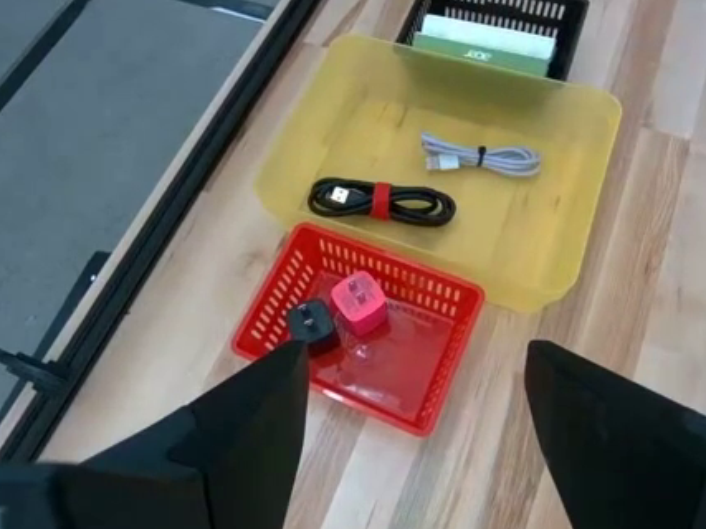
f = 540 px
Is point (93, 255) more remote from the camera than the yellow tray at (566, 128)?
Yes
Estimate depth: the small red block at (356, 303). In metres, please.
Around 0.40 metres
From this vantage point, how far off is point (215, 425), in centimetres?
Around 7 centimetres
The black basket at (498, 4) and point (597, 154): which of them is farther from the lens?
The black basket at (498, 4)
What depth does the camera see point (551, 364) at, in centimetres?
Around 9 centimetres
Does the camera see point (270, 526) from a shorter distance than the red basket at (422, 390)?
Yes
